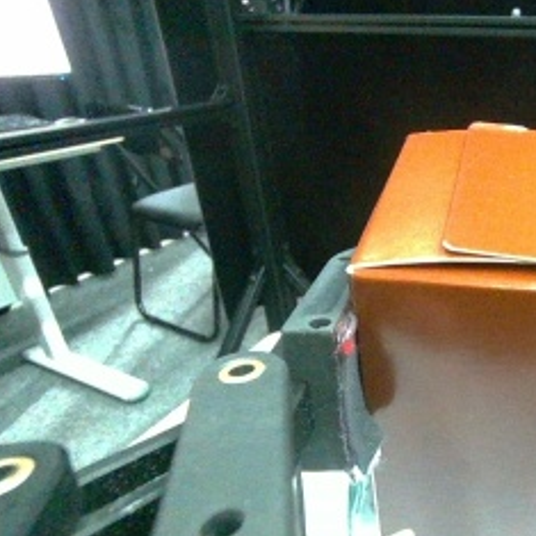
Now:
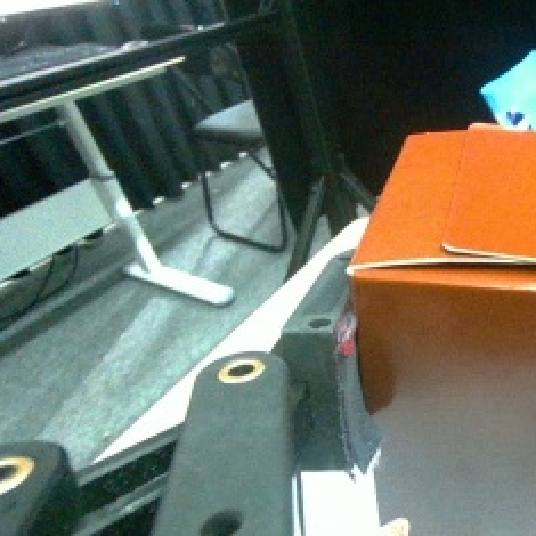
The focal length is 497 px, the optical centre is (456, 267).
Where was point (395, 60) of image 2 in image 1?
[348, 156]
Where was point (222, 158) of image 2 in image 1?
[163, 236]
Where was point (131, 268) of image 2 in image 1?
[32, 352]
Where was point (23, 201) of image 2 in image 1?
out of view
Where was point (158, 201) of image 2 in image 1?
[84, 277]
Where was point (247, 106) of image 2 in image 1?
[189, 188]
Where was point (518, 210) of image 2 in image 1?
moved
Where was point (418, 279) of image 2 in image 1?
moved
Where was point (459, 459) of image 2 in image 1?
moved
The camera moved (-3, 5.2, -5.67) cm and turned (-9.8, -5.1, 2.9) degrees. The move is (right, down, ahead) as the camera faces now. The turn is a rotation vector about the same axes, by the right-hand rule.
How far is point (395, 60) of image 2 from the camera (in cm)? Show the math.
In image 1: (348, 156)
Lens distortion: small
Without the rotation = (348, 156) rotated by (9.8, 5.1, -2.9) degrees = (381, 70)
Parallax in x = 381 - 395 = -14 px
Pixels from centre = 381 - 456 = -75 px
Depth = (focal length × move right - pixels from centre × move ahead) / parallax = (497 × (-3) - (-75) × (-5.67)) / (-14) = (-1491 - 425.25) / (-14) = -1916.25 / (-14) = 136.9 cm
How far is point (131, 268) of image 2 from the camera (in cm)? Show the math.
In image 1: (32, 352)
Lens distortion: too large to triangulate
Depth by eye ≈ 175.7 cm
